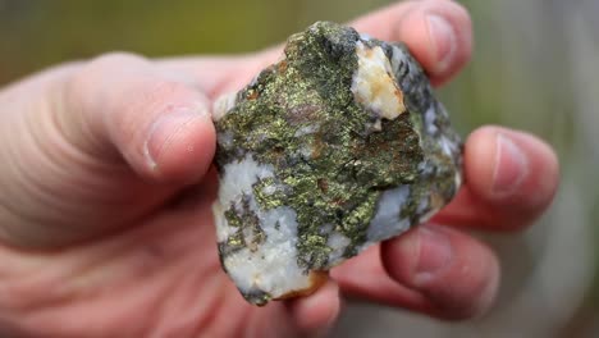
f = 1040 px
| the mineral specimen located at (327, 160) aperture needed | 1.9 inches. |
| the mineral specimen located at (327, 160) depth value | 9.0 inches. |
